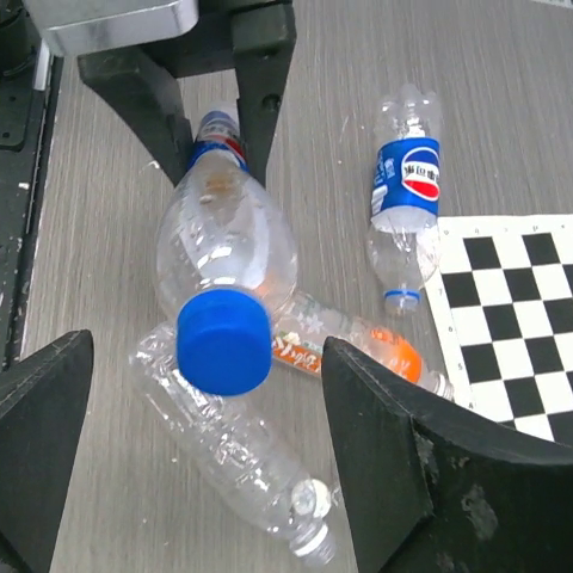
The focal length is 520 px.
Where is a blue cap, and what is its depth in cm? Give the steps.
Position in the image: (223, 322)
Edge pixels: (224, 289), (224, 395)
Apparent span = 395 - 289 = 106 px
True span ~ 3.4 cm
Distance = focal length * true span / apparent span = 520 * 3.4 / 106 = 16.7 cm
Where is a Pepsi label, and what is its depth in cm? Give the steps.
Position in the image: (406, 184)
Edge pixels: (375, 177), (438, 177)
Apparent span = 438 - 375 = 63 px
True span ~ 5.8 cm
Distance = focal length * true span / apparent span = 520 * 5.8 / 63 = 47.9 cm
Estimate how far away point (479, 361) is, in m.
0.491
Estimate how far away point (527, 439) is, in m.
0.077
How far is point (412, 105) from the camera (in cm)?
50.6
